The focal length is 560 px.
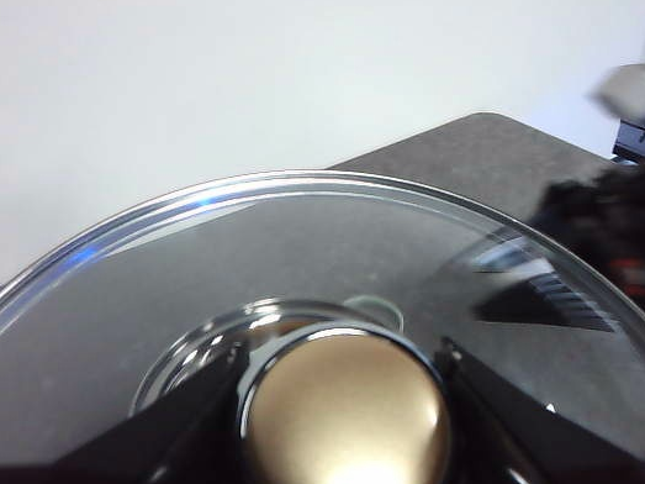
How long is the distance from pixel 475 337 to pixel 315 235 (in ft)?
0.225

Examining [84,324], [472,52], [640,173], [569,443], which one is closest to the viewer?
[569,443]

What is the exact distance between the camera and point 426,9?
96.7 centimetres

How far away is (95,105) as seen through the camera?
2.386ft

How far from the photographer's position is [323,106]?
940mm

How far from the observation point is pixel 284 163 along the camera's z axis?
951 mm

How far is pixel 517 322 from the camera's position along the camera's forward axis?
0.650 ft

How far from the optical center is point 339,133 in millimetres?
992

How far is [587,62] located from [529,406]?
1.485 meters

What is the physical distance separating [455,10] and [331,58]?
28.0cm

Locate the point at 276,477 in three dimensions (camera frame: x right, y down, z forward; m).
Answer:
(-0.008, 0.039, 0.093)

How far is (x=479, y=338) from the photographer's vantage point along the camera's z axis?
200 mm

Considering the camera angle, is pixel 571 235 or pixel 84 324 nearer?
pixel 84 324

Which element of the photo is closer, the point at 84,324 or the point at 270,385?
the point at 270,385

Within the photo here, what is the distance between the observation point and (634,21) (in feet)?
4.596

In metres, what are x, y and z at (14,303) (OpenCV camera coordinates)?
(-0.092, 0.018, 0.172)

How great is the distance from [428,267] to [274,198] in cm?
6.1
